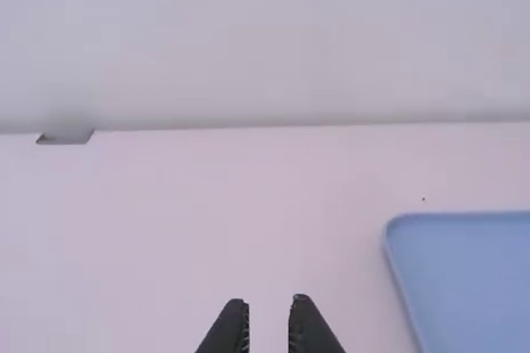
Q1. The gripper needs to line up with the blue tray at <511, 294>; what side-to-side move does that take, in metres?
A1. 0.184m right

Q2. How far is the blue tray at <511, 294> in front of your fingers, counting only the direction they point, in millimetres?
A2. 188mm

